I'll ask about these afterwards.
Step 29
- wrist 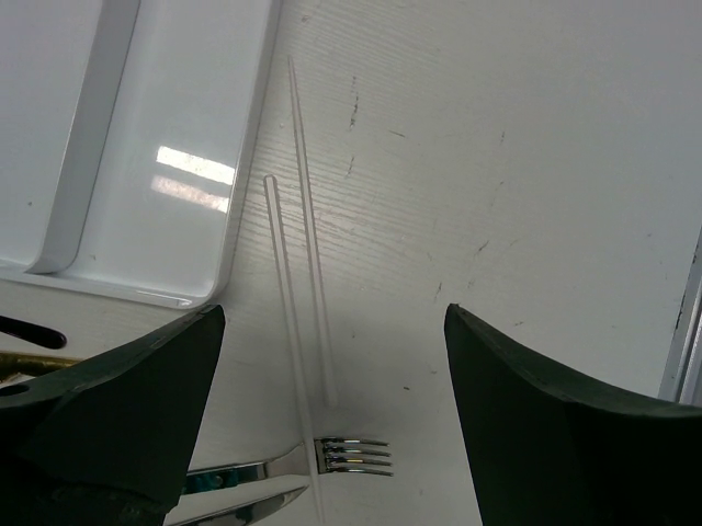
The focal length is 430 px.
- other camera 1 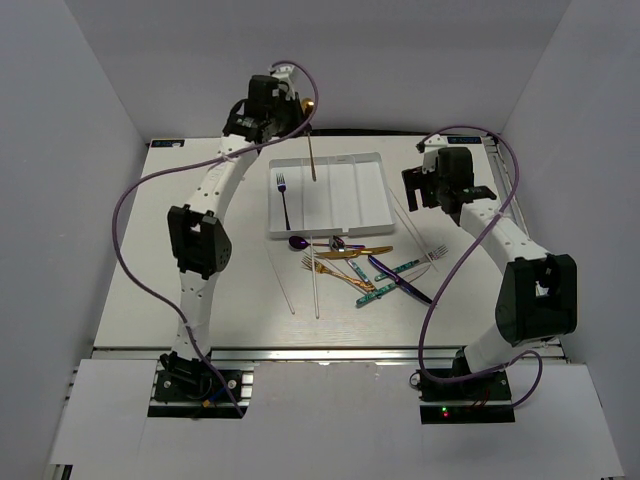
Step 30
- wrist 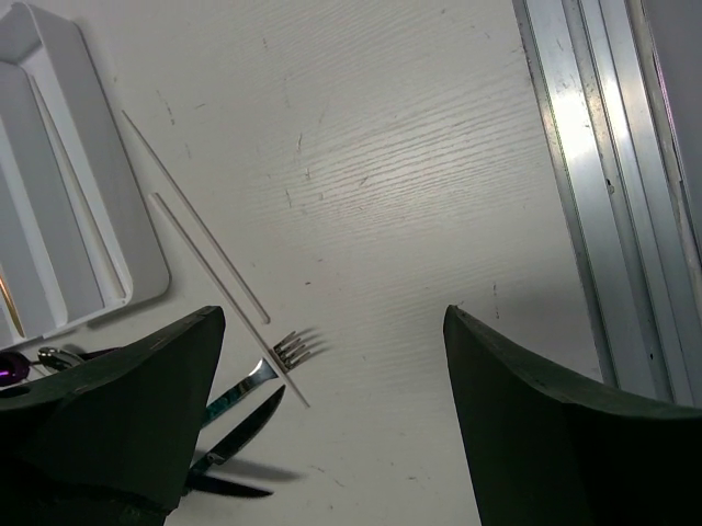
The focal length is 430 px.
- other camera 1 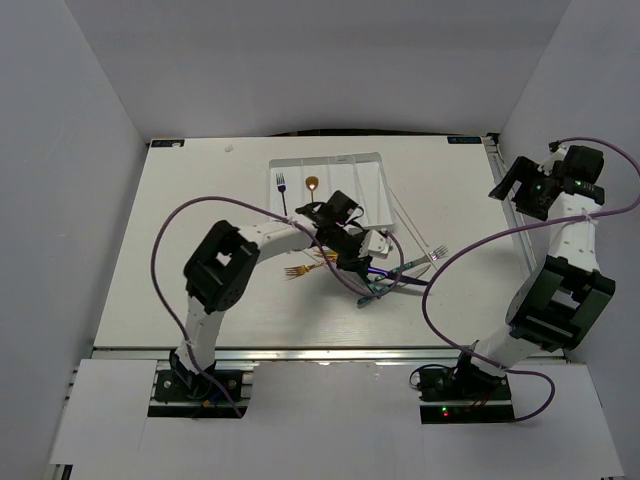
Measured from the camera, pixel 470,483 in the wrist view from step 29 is 12 in away.
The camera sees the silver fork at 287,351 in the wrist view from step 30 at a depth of 14 in.
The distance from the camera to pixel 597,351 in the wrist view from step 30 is 11 in.
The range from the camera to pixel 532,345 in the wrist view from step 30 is 11 in.
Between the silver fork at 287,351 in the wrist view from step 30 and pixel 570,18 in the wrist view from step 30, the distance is 12 in.
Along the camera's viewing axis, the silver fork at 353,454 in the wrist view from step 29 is 11 in out.
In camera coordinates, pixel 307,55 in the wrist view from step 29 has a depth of 11 in.
